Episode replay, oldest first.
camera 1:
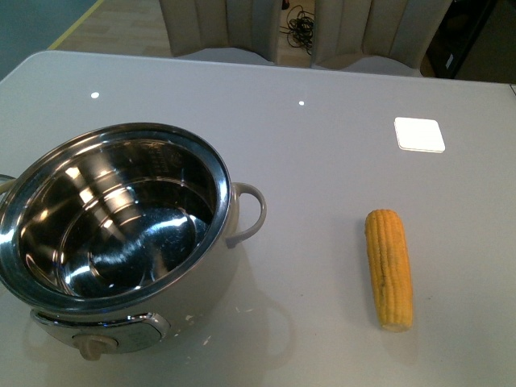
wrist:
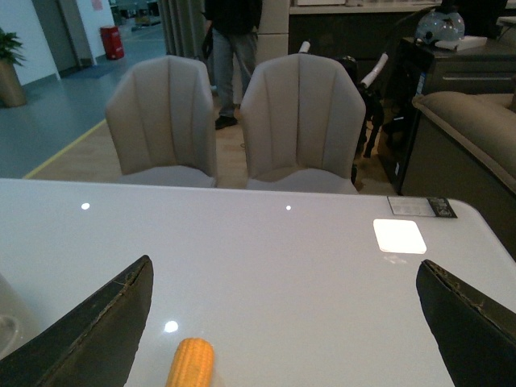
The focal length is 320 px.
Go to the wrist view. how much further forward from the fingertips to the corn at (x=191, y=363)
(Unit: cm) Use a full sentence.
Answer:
Along the gripper's pointing direction, the corn at (x=191, y=363) lies ahead of the fingertips by 14.8 centimeters.
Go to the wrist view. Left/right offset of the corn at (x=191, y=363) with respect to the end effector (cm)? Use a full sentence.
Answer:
I need to move sideways to line up with the corn at (x=191, y=363), and the move is 8.6 centimeters to the left.
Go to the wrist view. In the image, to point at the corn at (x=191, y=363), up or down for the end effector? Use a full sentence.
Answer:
In the wrist camera frame, the gripper points at the corn at (x=191, y=363) by going down.
